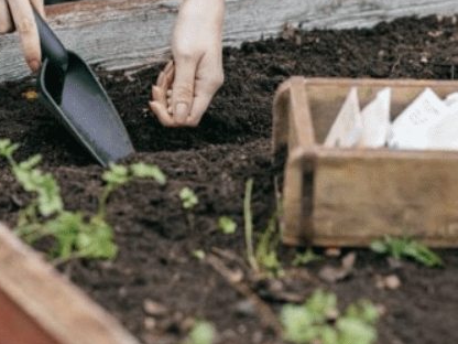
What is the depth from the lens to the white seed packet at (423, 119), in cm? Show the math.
Edge pixels: (389, 130), (457, 130)
Real span parallel to the image plane ≈ 6.9 cm
Span in pixels = 457 − 389 = 68 px
Focal length ≈ 2050 px
Depth = focal length × real span ÷ span in pixels = 2050 × 6.9 ÷ 68 = 208.0 cm
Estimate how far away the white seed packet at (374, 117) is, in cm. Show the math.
Edge pixels: (379, 90), (375, 148)
Real span parallel to the image plane ≈ 5.6 cm
Span in pixels = √((379 − 375)² + (148 − 90)²) = 58 px
Depth = focal length × real span ÷ span in pixels = 2050 × 5.6 ÷ 58 = 197.9 cm
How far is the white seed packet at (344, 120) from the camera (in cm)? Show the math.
Edge pixels: (356, 87), (326, 146)
Real span parallel to the image plane ≈ 6.5 cm
Span in pixels = √((356 − 326)² + (146 − 87)²) = 66 px
Depth = focal length × real span ÷ span in pixels = 2050 × 6.5 ÷ 66 = 201.9 cm
